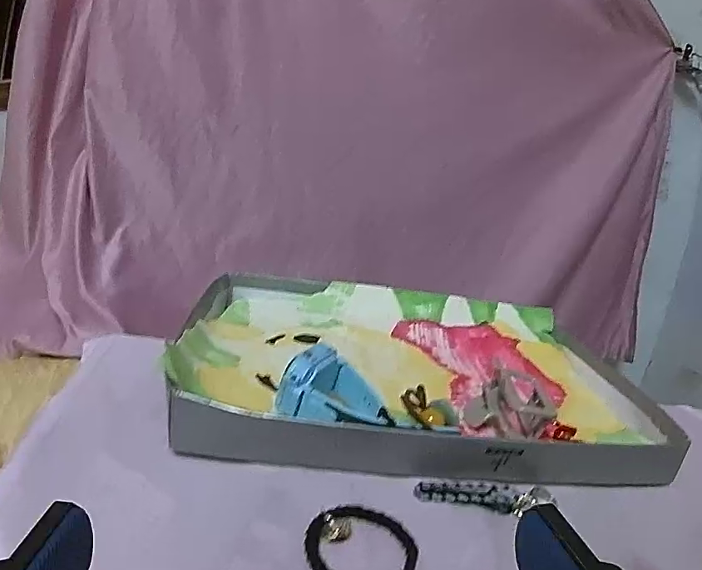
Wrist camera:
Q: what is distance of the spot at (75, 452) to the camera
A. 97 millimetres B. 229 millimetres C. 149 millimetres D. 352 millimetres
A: B.
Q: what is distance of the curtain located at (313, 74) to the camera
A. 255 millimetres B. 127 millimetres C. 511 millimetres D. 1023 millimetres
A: D.
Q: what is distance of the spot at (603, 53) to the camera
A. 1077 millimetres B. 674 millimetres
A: A.
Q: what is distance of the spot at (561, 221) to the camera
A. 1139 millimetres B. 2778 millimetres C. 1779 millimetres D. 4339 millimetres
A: A.
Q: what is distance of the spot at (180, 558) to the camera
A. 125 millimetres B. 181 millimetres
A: B.
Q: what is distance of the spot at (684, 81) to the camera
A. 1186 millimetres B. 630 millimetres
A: A.
